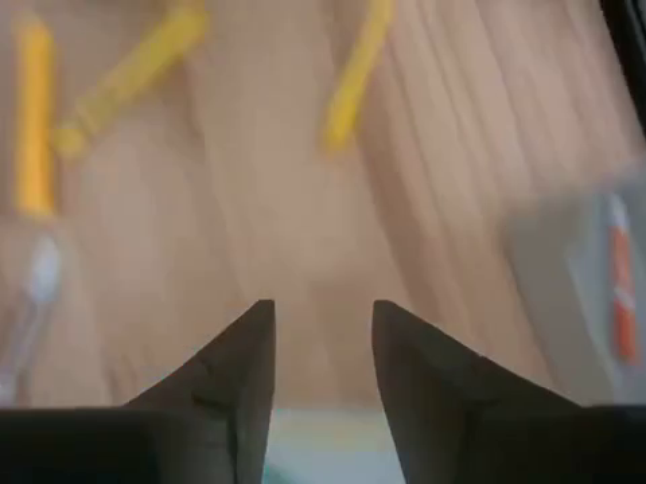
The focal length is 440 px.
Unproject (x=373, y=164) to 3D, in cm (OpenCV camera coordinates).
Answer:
(3.7, -5.7, 32.8)

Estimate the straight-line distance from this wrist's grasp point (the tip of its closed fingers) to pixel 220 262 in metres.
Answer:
0.186

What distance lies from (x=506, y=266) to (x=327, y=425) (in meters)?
0.185

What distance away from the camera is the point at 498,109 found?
372 mm

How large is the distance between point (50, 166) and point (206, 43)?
0.133m

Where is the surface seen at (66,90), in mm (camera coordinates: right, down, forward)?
(-164, -97, 264)

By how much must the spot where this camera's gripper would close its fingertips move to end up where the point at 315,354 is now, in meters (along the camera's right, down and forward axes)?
(-0.007, 0.057, 0.186)

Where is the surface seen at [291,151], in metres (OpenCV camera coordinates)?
(-0.023, -0.064, 0.309)

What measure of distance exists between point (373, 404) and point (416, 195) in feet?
0.507

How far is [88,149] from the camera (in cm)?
26.4

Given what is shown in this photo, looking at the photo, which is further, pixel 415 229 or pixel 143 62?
pixel 415 229

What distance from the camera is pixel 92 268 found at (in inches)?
10.11

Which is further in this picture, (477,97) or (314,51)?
(477,97)

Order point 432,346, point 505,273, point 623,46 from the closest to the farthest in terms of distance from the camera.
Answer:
point 432,346, point 505,273, point 623,46

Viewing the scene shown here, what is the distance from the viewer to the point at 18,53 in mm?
257

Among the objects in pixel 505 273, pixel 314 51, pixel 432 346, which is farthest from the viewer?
pixel 505 273

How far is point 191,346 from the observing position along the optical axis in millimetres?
271

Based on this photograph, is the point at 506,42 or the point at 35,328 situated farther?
the point at 506,42

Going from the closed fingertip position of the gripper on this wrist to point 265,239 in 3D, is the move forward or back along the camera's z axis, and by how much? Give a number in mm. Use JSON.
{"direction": "forward", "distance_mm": 185}

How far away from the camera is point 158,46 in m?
0.285

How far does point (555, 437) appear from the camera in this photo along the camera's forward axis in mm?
48

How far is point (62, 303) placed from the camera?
0.249 m

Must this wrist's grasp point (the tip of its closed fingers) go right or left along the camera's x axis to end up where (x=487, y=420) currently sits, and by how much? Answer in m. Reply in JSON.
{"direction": "right", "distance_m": 0.021}

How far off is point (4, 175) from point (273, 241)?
171 millimetres

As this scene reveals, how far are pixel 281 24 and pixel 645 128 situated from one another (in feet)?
1.125

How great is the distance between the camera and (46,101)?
25.2cm

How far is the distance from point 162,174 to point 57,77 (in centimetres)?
8.9
